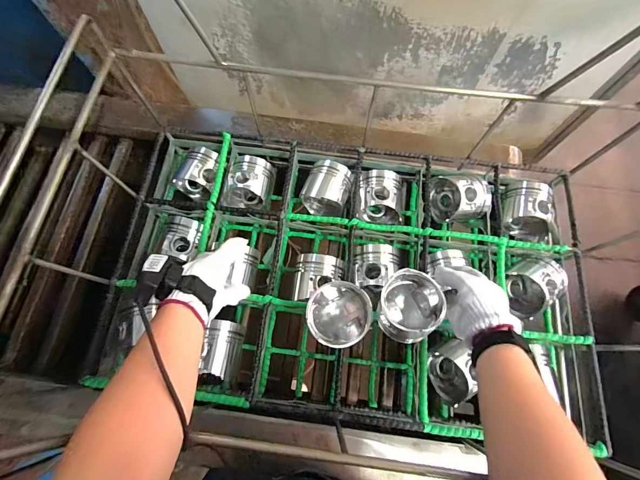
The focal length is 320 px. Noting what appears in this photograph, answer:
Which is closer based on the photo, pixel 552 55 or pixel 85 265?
pixel 85 265

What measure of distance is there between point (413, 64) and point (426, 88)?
0.397 feet

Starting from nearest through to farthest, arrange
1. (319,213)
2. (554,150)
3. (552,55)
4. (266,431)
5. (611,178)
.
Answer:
(266,431) → (319,213) → (552,55) → (554,150) → (611,178)

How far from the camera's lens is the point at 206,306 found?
0.410 metres

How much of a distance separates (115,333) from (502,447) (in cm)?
59.3

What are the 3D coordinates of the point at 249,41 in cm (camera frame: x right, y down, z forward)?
(-23.1, -65.0, 106.5)

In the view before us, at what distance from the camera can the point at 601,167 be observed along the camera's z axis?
1548 mm

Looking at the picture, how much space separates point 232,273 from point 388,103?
39.55 inches

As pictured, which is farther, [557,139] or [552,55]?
[557,139]

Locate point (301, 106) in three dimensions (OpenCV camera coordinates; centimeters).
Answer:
(-7.3, -53.7, 131.0)

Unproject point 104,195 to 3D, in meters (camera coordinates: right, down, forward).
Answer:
(-0.472, -0.098, 0.712)

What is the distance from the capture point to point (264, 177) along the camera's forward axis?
0.634 meters

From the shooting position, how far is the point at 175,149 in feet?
2.296

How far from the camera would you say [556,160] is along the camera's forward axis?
137.9 centimetres

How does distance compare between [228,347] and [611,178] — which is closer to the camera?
[228,347]

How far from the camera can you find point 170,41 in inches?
42.58

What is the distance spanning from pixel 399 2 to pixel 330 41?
0.780ft

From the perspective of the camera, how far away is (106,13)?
701mm

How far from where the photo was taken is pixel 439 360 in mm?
560

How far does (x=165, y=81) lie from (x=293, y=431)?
3.035ft

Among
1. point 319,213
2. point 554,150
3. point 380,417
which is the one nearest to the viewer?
point 380,417

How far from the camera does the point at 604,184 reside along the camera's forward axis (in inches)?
61.08

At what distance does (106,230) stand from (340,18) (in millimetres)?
871
